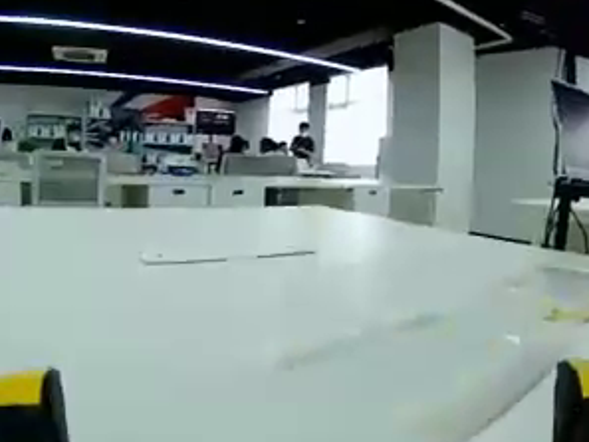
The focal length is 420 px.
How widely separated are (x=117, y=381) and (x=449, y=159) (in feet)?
15.051

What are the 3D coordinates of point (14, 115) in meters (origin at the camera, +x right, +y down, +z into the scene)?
(-4.210, -1.449, 5.105)

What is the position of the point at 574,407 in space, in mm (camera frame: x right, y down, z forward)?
(64, 46, 75)

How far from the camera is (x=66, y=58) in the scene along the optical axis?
5.040 meters

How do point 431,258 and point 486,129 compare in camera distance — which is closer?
point 431,258

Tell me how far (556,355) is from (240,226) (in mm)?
753

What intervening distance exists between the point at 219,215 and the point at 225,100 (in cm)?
527.7

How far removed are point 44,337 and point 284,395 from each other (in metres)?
0.210

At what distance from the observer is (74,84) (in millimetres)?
5482

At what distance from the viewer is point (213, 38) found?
494.6cm

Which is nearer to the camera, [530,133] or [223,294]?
[223,294]

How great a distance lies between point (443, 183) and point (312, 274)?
13.528 feet

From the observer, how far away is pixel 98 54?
5220mm

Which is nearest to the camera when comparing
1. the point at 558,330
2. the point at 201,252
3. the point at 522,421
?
the point at 522,421

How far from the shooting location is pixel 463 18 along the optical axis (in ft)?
13.839

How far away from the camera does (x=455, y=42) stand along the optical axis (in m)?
4.327

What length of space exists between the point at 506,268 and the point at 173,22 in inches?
200.89

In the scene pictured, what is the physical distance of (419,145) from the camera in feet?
14.827

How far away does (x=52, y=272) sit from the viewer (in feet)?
1.585

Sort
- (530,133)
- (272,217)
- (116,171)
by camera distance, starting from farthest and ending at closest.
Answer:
(530,133) → (116,171) → (272,217)

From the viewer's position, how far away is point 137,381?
26.7 centimetres

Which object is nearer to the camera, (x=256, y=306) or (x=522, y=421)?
(x=522, y=421)

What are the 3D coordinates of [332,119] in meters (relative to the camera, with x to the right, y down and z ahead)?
(0.530, -1.421, 5.767)
